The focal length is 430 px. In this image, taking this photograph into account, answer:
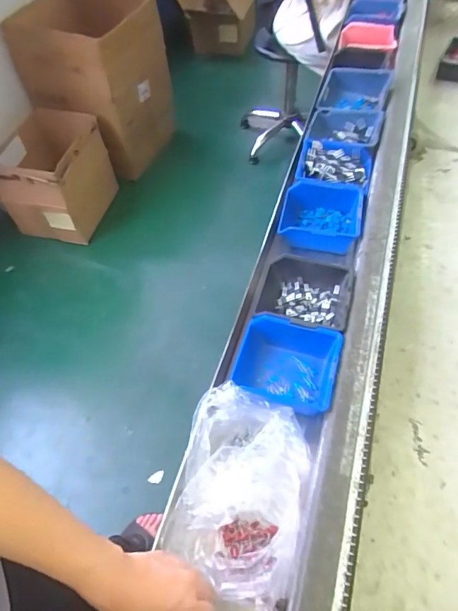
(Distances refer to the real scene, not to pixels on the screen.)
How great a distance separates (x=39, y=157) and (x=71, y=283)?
20.32 inches

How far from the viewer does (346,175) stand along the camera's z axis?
2.548 ft

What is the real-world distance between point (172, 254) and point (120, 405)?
0.602m

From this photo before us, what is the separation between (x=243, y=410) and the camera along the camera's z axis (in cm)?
55.7

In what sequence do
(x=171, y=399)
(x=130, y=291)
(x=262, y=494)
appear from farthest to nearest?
(x=130, y=291)
(x=171, y=399)
(x=262, y=494)

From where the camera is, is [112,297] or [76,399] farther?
[112,297]

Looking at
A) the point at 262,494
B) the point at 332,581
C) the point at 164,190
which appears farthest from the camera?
the point at 164,190

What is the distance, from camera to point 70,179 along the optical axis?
163.5cm

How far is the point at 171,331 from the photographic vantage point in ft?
4.923

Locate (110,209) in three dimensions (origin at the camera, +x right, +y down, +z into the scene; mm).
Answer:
(-499, -404, 1832)

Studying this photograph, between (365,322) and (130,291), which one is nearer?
(365,322)

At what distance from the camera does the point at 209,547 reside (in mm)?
506

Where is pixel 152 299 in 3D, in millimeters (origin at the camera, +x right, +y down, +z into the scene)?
(-277, -22, 1569)

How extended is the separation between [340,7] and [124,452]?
4.818ft

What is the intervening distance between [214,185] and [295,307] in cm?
128.8

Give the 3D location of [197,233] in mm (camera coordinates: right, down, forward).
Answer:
(-125, -287, 1721)

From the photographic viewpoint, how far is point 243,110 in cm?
184.9

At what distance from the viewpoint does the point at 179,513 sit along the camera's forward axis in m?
0.477

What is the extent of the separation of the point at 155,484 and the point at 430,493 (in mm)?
821

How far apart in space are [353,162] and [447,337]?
0.351 m

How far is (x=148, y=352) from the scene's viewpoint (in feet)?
4.864

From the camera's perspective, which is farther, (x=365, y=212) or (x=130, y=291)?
(x=130, y=291)

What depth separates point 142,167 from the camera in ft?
6.153
